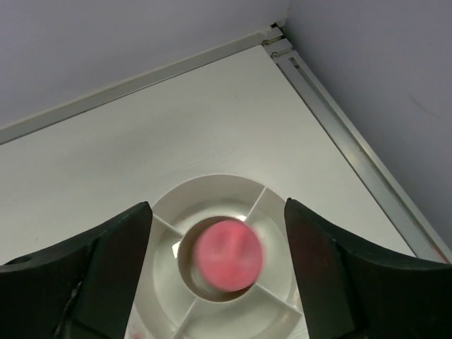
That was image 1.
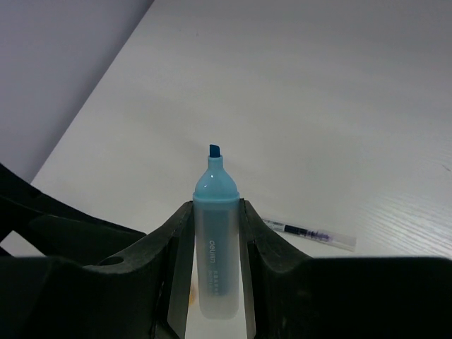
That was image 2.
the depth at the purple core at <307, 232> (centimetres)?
33.8 cm.
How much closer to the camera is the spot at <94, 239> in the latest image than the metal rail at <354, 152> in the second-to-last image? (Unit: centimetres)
20.5 cm.
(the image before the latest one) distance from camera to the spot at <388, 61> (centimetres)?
32.3 cm.
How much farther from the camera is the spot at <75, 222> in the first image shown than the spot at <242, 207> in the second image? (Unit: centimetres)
19.4 cm.
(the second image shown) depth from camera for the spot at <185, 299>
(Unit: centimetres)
11.0 cm.
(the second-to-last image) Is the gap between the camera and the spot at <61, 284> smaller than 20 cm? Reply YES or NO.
YES.
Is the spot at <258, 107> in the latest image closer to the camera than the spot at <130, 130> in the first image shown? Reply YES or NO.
NO.
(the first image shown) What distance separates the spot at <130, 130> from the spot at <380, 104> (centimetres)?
33.1 cm.
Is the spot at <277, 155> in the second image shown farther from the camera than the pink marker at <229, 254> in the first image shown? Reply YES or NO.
YES.
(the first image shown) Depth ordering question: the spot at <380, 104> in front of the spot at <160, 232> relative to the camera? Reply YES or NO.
NO.
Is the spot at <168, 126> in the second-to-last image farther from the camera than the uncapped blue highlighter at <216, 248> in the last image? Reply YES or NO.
YES.
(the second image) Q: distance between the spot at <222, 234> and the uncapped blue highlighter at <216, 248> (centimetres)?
0.9 cm.
